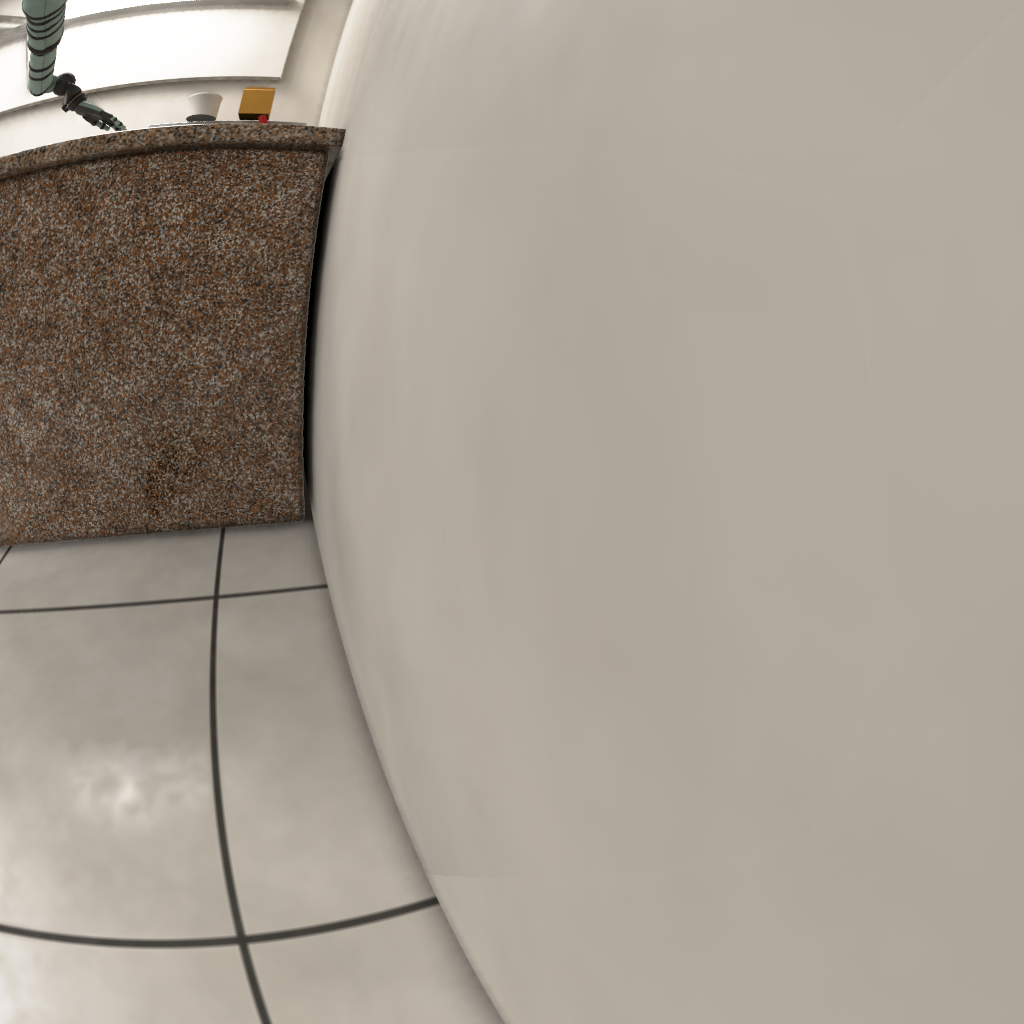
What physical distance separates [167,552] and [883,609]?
3.571 feet

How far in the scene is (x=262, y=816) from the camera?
0.411 m

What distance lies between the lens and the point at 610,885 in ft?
0.392

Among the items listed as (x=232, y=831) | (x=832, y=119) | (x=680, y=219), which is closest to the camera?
(x=832, y=119)

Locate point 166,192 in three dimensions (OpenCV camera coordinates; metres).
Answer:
(-0.641, -0.592, 0.547)

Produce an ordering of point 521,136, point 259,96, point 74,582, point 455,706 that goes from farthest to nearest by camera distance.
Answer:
point 259,96 > point 74,582 > point 455,706 > point 521,136

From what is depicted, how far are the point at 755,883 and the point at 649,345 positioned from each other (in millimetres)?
128

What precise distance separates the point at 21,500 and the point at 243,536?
1.909 ft

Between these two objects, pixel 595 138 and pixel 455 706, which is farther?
pixel 455 706

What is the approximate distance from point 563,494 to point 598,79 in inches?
5.13

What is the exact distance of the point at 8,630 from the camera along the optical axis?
0.467 meters

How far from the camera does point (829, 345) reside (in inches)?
2.40

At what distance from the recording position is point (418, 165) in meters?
0.239

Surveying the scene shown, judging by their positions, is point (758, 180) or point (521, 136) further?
point (521, 136)

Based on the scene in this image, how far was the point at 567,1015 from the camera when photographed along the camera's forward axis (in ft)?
0.484

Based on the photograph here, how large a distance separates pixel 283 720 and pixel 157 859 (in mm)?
271

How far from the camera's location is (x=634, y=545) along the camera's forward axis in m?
0.109

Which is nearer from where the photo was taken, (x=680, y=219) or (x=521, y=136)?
(x=680, y=219)

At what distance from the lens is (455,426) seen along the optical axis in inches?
7.95

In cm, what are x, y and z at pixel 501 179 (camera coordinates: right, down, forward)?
(-0.4, -13.0, 15.0)

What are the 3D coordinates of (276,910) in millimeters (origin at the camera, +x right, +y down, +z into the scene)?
(-245, 415, 314)

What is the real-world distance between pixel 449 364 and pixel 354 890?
0.517 m

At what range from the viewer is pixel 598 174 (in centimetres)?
10.4
